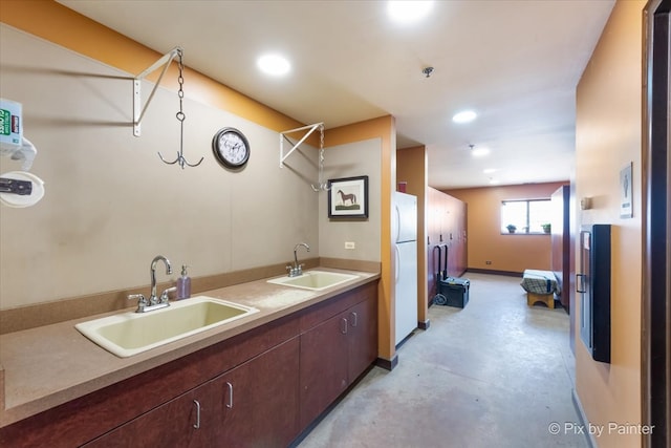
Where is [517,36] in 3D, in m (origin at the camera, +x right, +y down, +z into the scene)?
(1.04, -1.07, 1.56)

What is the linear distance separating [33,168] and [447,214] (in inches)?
228

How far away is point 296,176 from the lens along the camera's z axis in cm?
279

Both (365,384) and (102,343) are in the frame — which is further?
(365,384)

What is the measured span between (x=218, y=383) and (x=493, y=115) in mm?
3108

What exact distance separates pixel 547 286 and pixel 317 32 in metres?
5.26

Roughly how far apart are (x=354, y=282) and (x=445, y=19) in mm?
1819

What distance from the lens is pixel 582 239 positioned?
1788mm

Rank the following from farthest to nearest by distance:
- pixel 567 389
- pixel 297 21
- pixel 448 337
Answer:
pixel 448 337
pixel 567 389
pixel 297 21

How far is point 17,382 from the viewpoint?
826 mm

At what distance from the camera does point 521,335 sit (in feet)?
11.5

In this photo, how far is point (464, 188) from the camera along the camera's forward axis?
26.3 feet

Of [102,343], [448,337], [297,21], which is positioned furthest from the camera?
[448,337]

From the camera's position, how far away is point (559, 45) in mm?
1643

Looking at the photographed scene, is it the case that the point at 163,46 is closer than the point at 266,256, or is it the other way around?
the point at 163,46

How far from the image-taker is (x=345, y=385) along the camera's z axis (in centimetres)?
218

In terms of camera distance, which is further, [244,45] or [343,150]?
[343,150]

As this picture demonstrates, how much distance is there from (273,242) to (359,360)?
4.21 ft

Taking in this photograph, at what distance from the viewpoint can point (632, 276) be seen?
1143 mm

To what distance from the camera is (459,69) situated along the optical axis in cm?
190

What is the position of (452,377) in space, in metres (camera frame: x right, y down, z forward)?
(1.08, 1.41, 2.53)

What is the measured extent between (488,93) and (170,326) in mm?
2849

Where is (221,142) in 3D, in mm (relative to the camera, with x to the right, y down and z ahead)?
(-858, -617, 2062)
